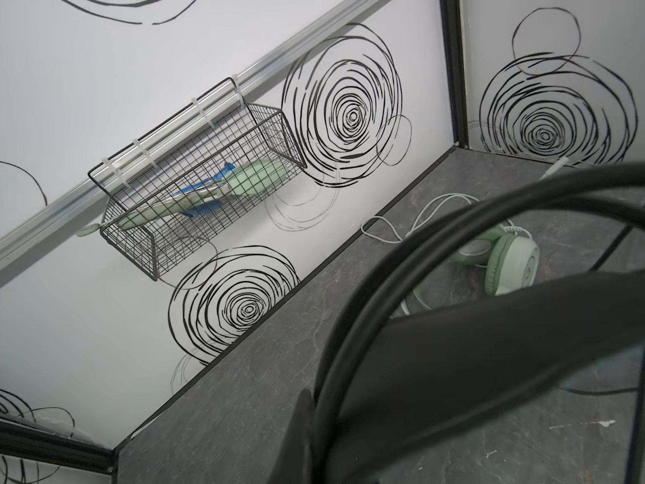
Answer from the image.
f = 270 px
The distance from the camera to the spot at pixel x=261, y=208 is 61.1 cm.
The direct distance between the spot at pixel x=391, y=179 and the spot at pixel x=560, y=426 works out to 57.9 cm.
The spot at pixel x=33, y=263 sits 44.3 cm from the camera.
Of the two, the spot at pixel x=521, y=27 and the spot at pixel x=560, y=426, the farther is the spot at pixel x=521, y=27.
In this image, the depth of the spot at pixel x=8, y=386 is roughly 49.3 cm.
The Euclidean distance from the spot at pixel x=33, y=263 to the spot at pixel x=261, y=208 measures 39.0 cm.
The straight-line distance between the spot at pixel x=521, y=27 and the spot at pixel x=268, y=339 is 81.8 cm.
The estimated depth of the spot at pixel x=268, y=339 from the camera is 61.7 cm.
